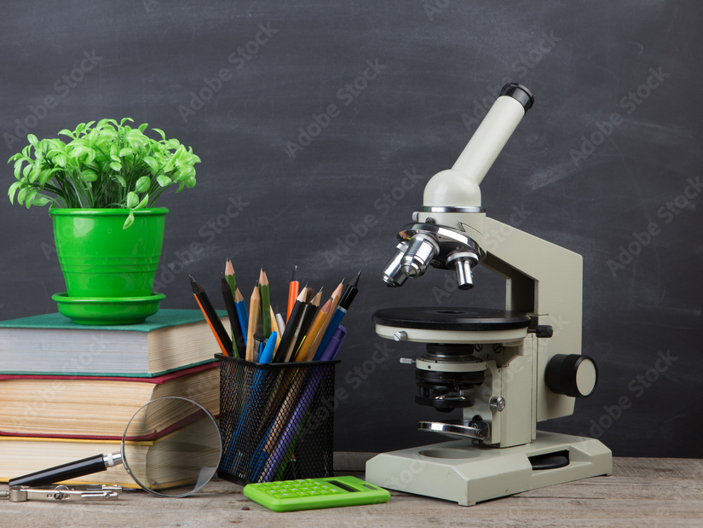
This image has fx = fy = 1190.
The microscope body tube @ (479, 153) — real length? Round it. 12 cm.
The green calculator — how long is it? Round it. 11 cm.
Along whichever side is longest, how long is the magnifying glass? Round it. 18 cm.
Along whichever side is longest, how long is the microscope? Round it. 34 cm.
The microscope less wide than 40 cm? Yes.
Find the true width of the black mesh pencil holder. Round it. 9 cm.
Exceeds 20 cm in width: the magnifying glass? No.
